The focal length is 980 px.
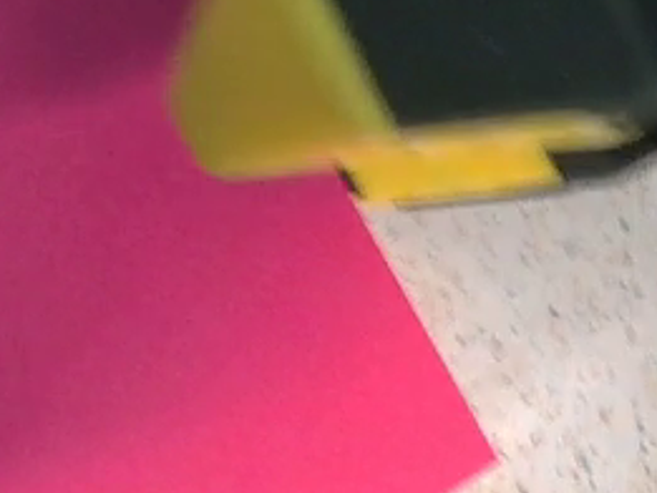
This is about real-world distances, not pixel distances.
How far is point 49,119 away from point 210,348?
0.056 metres

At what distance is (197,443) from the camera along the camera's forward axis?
0.201 metres

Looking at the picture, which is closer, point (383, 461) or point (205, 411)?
point (205, 411)

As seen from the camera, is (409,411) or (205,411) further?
(409,411)

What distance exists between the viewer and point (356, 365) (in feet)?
0.754

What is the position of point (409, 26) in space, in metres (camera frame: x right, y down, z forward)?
(0.010, -0.027, 0.126)

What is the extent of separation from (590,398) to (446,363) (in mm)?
56

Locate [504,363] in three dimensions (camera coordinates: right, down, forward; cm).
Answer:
(4.7, 3.1, 26.0)

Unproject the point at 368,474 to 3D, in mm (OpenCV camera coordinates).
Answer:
(9, 53, 225)

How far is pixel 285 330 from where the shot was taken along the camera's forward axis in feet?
0.723

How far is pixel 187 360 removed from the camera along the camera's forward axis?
204mm

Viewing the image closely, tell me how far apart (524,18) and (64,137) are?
0.354 ft

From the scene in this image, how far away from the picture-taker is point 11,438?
17.9 cm

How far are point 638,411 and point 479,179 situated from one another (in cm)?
12.6

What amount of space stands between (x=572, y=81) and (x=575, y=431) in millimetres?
169

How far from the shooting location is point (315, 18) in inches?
5.05

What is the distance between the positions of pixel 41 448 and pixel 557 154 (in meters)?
0.114

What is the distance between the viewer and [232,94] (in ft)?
0.468

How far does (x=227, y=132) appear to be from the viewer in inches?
5.74

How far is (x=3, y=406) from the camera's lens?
180 mm
